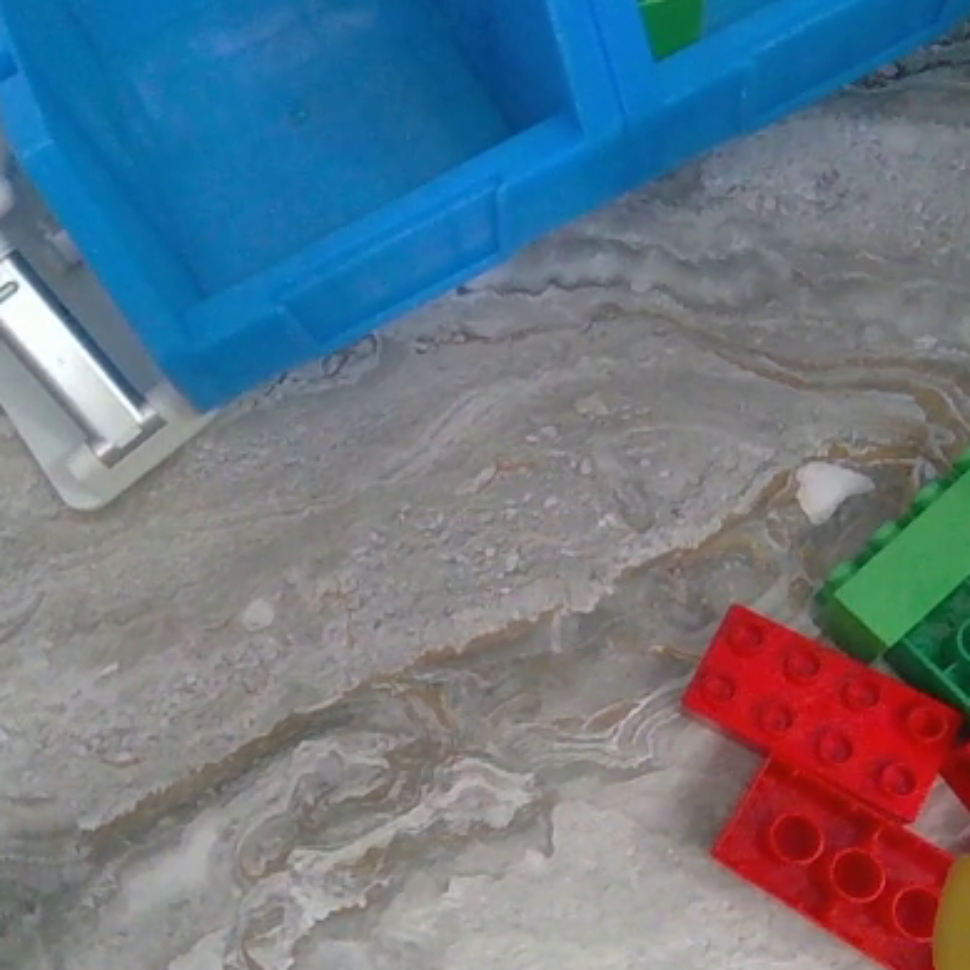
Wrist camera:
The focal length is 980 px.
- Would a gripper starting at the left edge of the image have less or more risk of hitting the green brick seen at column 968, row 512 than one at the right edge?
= less
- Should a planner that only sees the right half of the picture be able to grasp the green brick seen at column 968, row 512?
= yes
